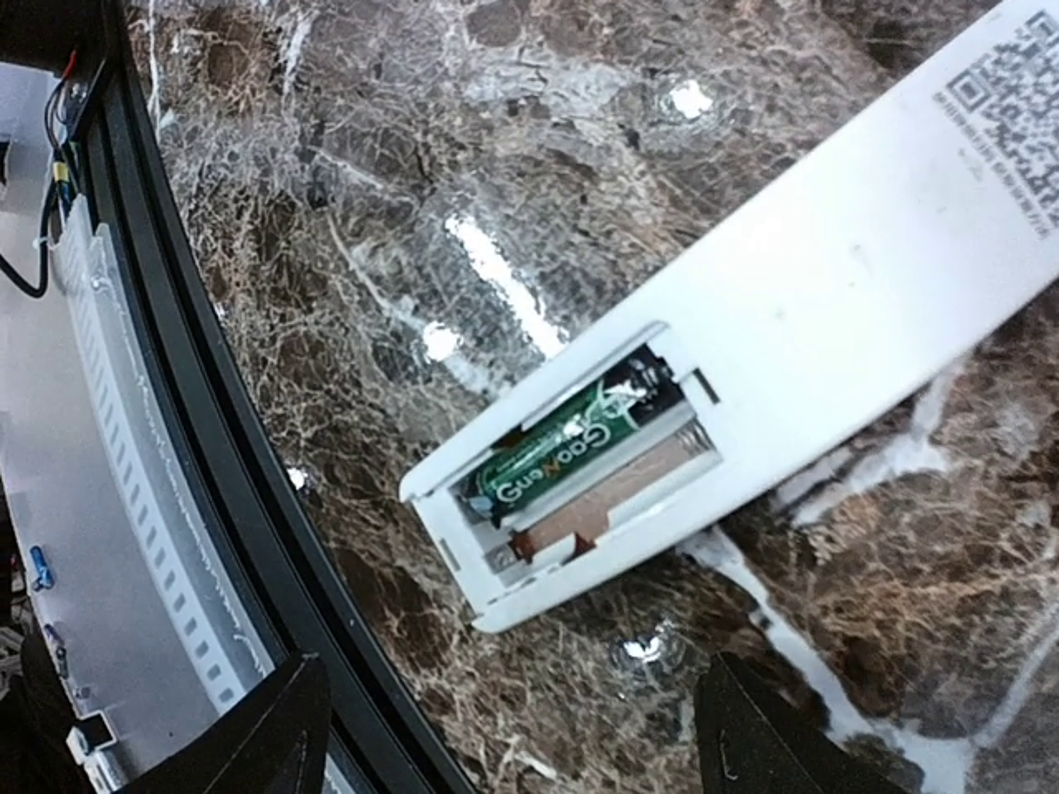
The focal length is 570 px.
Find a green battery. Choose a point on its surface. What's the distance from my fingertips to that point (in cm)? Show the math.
Where the fingertips would meet: at (515, 685), depth: about 9.4 cm
Green battery: at (637, 389), depth: about 8.4 cm
Ahead = object depth - fingertip depth = 8.4 - 9.4 = -1.0 cm
Right of the fingertips: about 1.8 cm
Down from the fingertips: about -5.3 cm
Distance = sqrt(ahead^2 + right^2 + down^2) = sqrt((-1.0)^2 + 1.8^2 + (-5.3)^2) = 5.7 cm
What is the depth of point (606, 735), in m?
0.112
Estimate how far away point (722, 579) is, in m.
0.098
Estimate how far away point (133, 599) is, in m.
0.233
